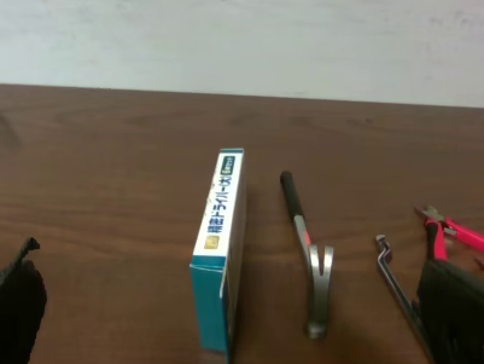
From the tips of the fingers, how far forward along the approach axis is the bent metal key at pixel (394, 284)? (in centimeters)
16.4 cm.
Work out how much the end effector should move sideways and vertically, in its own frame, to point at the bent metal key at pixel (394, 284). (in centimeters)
13.1 cm right, then 15.4 cm down.
